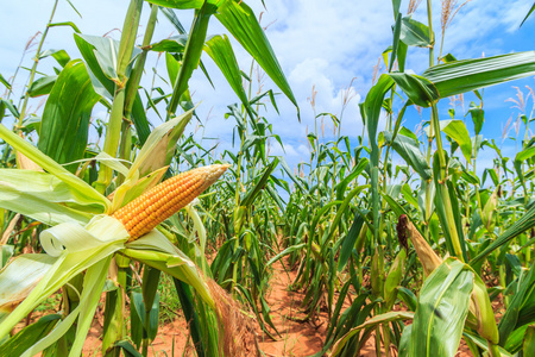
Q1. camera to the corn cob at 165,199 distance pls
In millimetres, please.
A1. Roughly 430 mm

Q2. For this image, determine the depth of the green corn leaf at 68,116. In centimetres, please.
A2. Roughly 54.3 cm

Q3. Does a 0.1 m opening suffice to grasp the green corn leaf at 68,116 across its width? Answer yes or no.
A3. Yes

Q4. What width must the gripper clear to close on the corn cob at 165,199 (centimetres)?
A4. Roughly 4.2 cm

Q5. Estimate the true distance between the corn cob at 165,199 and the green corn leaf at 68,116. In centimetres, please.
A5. Roughly 26.0 cm

